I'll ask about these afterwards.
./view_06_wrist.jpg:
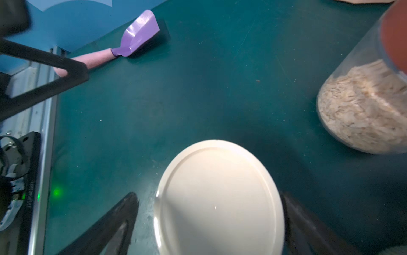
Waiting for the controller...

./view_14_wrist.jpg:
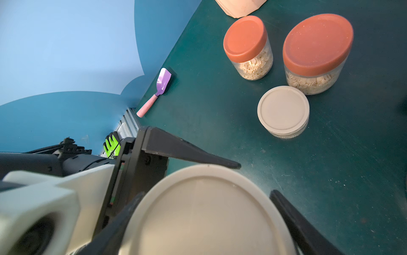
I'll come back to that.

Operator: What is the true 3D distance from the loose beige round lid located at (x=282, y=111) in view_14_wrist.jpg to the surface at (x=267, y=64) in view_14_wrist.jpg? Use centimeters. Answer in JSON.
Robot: {"estimate_cm": 11.9}
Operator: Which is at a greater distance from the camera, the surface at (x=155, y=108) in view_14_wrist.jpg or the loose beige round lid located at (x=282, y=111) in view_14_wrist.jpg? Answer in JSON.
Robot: {"estimate": "surface at (x=155, y=108) in view_14_wrist.jpg"}
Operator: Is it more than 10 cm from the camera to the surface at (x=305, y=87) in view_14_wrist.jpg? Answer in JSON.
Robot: {"estimate": true}
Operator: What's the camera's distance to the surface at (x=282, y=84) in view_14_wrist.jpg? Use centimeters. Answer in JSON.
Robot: {"estimate_cm": 31.9}
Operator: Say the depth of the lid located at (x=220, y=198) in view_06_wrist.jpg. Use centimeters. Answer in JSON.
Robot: {"estimate_cm": 8.4}
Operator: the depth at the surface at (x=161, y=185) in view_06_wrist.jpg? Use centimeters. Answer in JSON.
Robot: {"estimate_cm": 9.2}
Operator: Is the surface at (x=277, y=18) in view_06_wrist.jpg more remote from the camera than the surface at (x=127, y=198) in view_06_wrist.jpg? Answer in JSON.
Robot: {"estimate": true}
